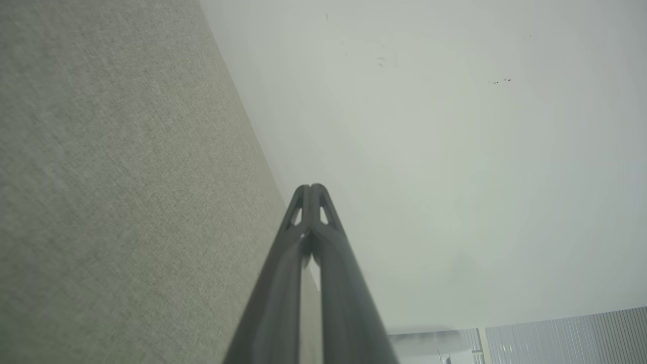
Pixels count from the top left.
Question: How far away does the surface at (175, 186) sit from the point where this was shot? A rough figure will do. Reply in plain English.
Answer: Around 204 mm.

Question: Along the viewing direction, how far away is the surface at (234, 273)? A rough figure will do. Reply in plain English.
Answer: 258 mm.

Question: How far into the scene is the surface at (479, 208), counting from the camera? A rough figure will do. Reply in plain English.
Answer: It's 742 mm away.

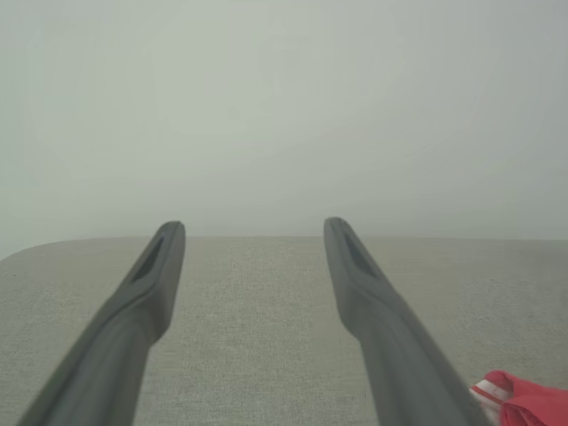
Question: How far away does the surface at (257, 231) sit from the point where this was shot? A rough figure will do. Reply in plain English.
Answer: Around 727 mm.

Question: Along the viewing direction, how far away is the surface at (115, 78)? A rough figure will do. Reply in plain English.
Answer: 599 mm.

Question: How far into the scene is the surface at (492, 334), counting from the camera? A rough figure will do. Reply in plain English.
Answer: It's 339 mm away.

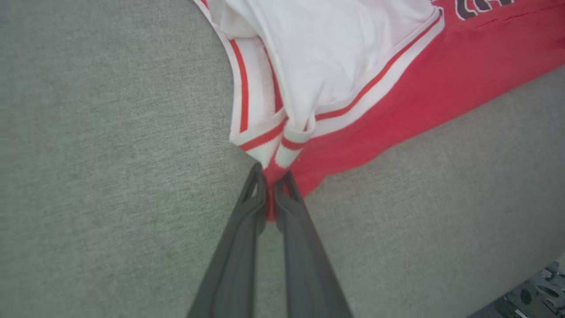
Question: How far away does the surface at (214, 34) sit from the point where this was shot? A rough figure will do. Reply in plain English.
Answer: Around 156 mm.

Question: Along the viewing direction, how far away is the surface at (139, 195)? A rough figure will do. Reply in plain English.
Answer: 124 mm.

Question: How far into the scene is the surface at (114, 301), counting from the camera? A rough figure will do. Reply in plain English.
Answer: It's 111 mm away.

